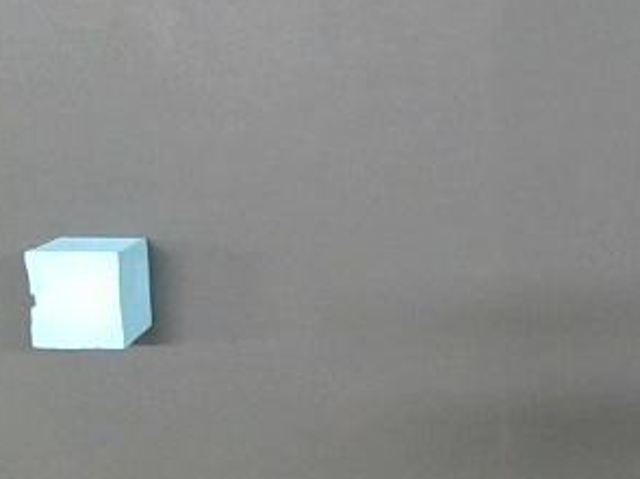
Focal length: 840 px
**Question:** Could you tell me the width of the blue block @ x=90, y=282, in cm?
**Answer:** 7.2 centimeters

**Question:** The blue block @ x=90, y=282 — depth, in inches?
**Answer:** 20.2 inches

